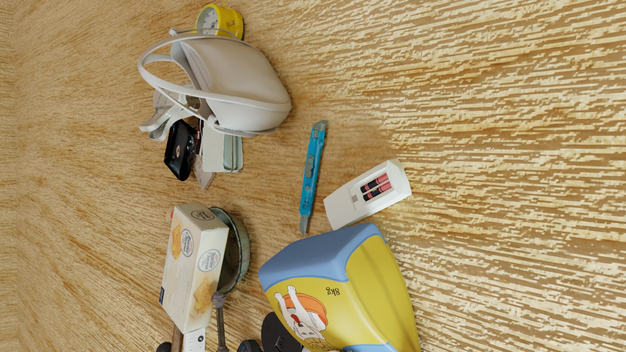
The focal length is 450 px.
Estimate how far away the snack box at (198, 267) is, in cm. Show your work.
Edge pixels: (202, 203), (183, 333)
Real span ≈ 23.5 cm
Apparent span = √((202 − 183)² + (333 − 203)²) = 131 px
Depth = focal length × real span / apparent span = 450 × 23.5 / 131 = 80.7 cm
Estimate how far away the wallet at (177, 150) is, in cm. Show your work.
Edge pixels: (186, 122), (176, 177)
Real span ≈ 11.5 cm
Apparent span = √((186 − 176)² + (177 − 122)²) = 56 px
Depth = focal length × real span / apparent span = 450 × 11.5 / 56 = 92.4 cm
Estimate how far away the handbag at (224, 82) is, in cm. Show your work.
Edge pixels: (160, 40), (284, 120)
Real span ≈ 22.2 cm
Apparent span = √((284 − 160)² + (120 − 40)²) = 148 px
Depth = focal length × real span / apparent span = 450 × 22.2 / 148 = 67.5 cm
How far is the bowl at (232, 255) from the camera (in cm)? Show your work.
Edge pixels: (217, 206), (226, 294)
Real span ≈ 16.0 cm
Apparent span = √((226 − 217)² + (294 − 206)²) = 88 px
Depth = focal length × real span / apparent span = 450 × 16.0 / 88 = 81.8 cm
